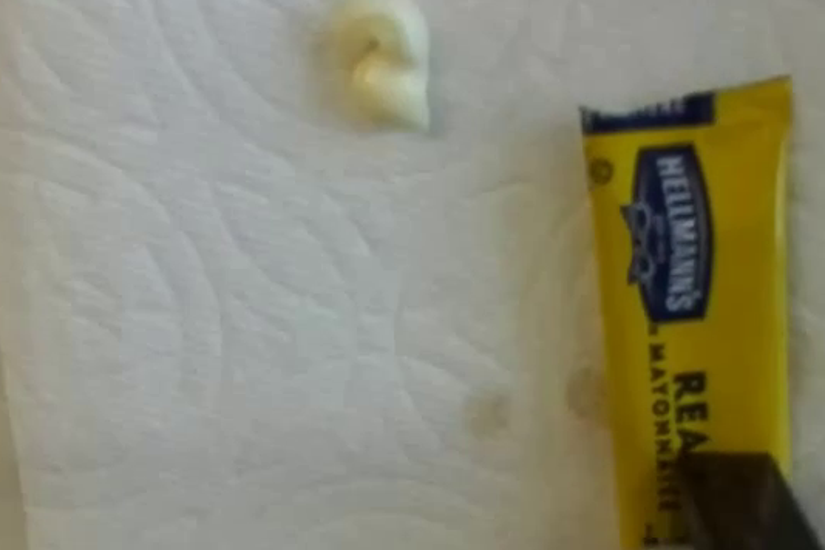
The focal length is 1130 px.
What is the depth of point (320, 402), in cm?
17.6
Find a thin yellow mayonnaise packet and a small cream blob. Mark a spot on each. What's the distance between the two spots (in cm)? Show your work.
Thin yellow mayonnaise packet: at (688, 155), depth ≈ 15.4 cm
Small cream blob: at (379, 39), depth ≈ 15.4 cm
Difference across the image ≈ 4.5 cm
Depth difference = 15.4 - 15.4 = 0.0 cm
Straight-line distance = sqrt(difference across the image^2 + depth difference^2) = sqrt(4.5^2 + 0.0^2) = 4.5 cm
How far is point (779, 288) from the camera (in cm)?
16.1
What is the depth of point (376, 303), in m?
0.170
